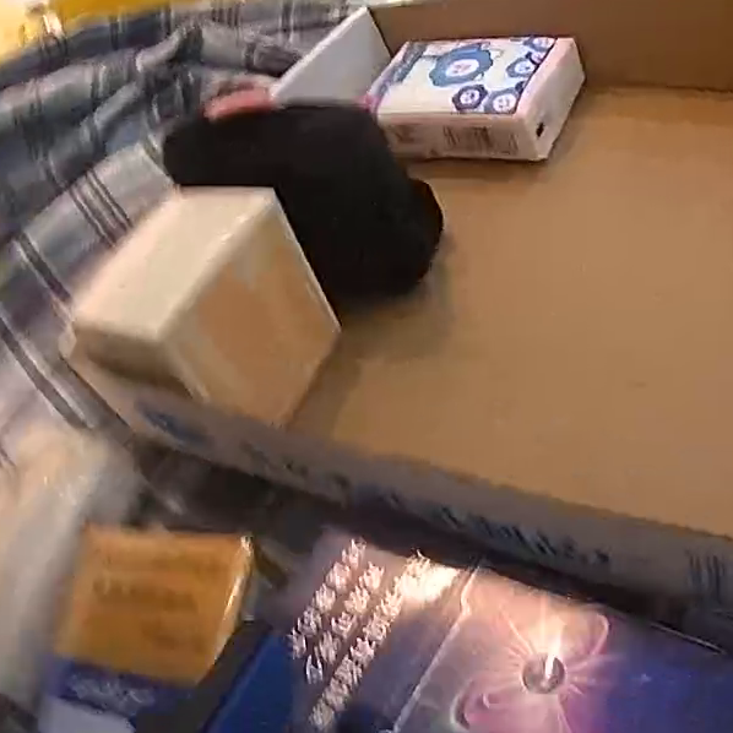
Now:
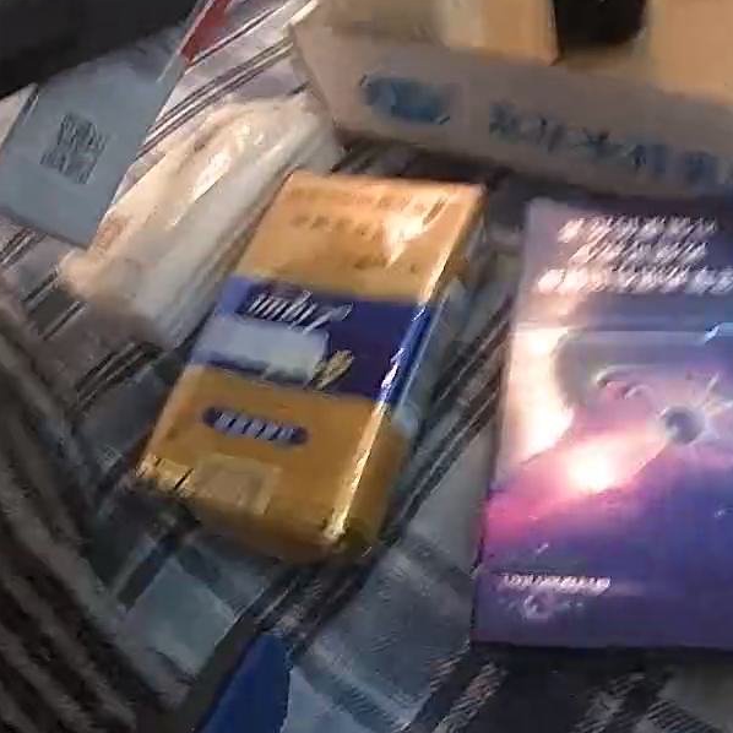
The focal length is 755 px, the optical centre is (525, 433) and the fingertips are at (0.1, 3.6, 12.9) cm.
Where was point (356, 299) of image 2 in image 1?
[154, 682]
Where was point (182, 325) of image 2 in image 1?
[23, 691]
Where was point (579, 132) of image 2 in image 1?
[324, 477]
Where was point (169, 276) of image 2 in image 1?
[0, 649]
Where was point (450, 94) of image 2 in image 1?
[205, 433]
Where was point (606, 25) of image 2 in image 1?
[394, 268]
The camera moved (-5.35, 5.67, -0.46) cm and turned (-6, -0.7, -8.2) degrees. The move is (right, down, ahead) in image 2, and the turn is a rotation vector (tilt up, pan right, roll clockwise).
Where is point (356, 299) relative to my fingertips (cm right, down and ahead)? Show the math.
In image 1: (154, 682)
Lens distortion: too large to triangulate
Depth ≈ 15.5 cm
Right of the camera = (x − centre x) × depth / focal length = (356 − 525) × 15.5 / 755 = -3.5 cm
Down from the camera = (y − centre y) × depth / focal length = (299 − 433) × 15.5 / 755 = -2.8 cm
Offset = (right, down, depth) − fingertips = (-3.5, -2.8, 15.5) − (0.1, 3.6, 12.9) = (-3.6, -6.4, 2.6) cm
Is that point where the fingertips would close? no
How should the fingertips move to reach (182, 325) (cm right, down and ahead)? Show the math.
In image 1: (23, 691)
Lens distortion: too large to triangulate
Depth ≈ 17.2 cm
Right of the camera ≈ -8.5 cm
Down from the camera ≈ -2.7 cm
Offset = (right, down, depth) − fingertips = (-8.5, -2.7, 17.2) − (0.1, 3.6, 12.9) = (-8.6, -6.3, 4.3) cm
Is that point where the fingertips would close? no
